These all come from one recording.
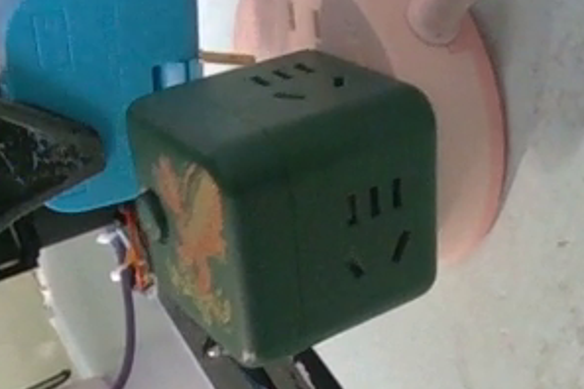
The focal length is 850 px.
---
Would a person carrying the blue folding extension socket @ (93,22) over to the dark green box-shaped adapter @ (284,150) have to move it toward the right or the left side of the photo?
right
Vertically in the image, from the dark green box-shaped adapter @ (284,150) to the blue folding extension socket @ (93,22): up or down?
up
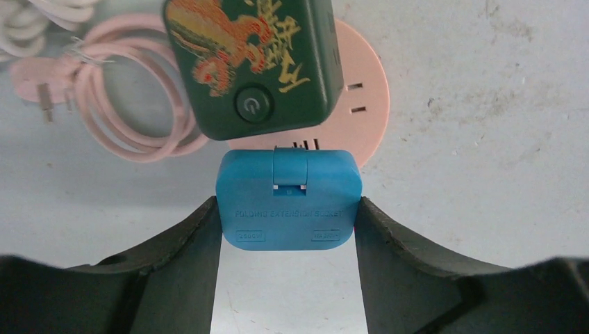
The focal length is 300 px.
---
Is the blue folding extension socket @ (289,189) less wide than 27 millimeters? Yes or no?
no
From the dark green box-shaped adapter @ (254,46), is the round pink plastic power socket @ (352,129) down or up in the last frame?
down
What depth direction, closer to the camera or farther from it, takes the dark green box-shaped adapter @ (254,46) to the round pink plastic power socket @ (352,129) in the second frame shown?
farther
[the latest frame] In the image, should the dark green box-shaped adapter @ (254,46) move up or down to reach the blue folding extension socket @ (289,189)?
down
